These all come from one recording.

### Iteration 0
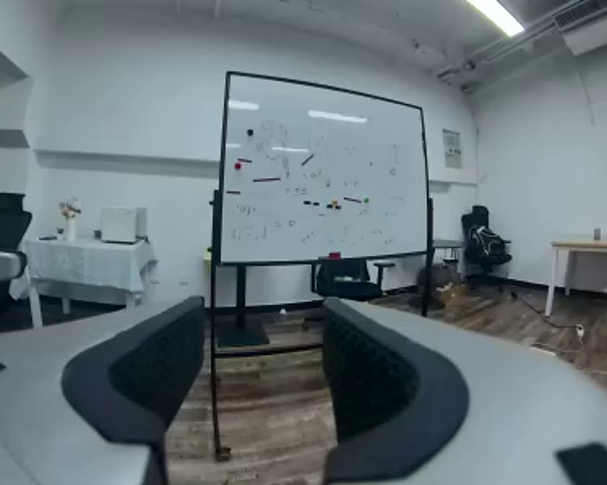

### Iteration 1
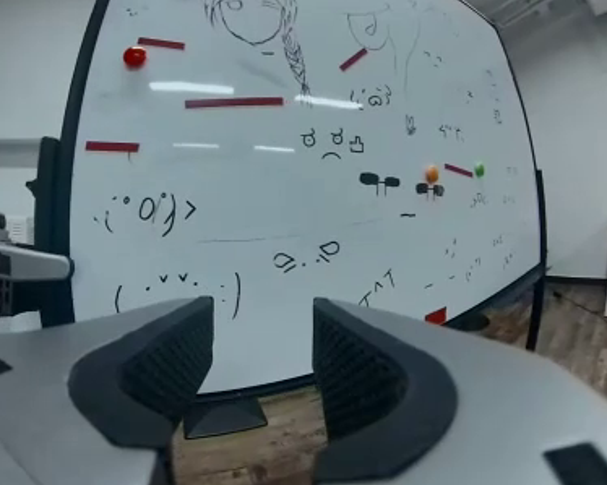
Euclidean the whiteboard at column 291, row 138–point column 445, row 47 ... 0.49 meters.
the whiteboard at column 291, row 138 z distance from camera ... 0.27 meters.
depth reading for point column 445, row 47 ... 0.42 meters.
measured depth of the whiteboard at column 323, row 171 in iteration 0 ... 1.22 meters.
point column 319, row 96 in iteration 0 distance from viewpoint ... 1.16 meters.
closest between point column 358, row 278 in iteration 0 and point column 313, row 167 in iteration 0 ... Point column 313, row 167 in iteration 0.
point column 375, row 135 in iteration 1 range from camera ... 0.33 meters.
